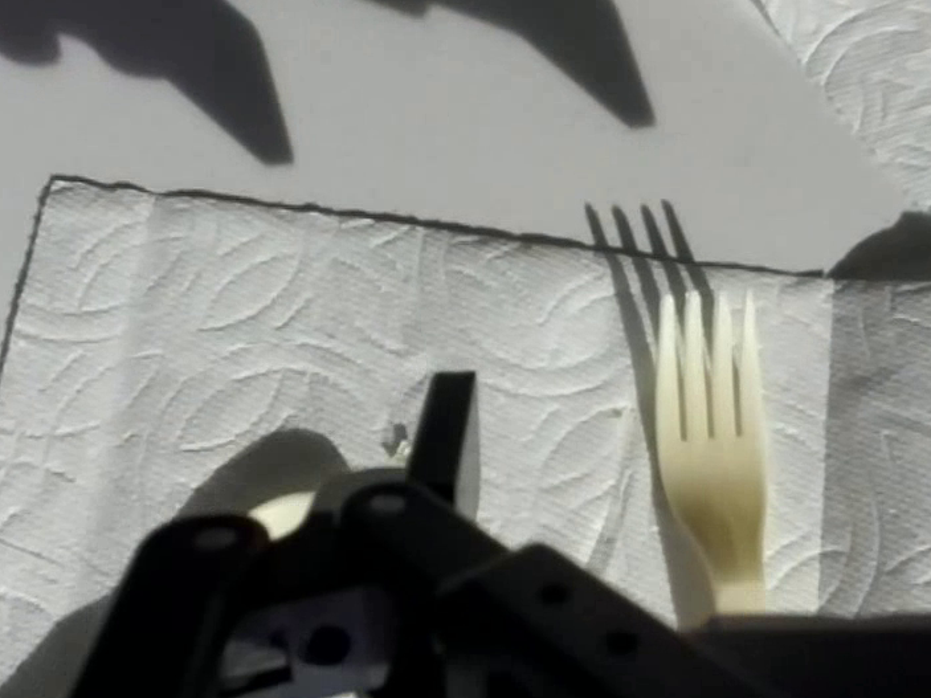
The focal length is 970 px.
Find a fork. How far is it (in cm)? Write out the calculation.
Location: (709, 404)
Edges: (657, 452), (764, 452)
Span in the image = 764 - 657 = 107 px
Actual span: about 2.4 cm
Distance from the camera = focal length * actual span / span in the image = 970 * 2.4 / 107 = 21.8 cm
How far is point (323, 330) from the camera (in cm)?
21.7
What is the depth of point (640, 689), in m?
0.079
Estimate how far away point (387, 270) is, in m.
0.220
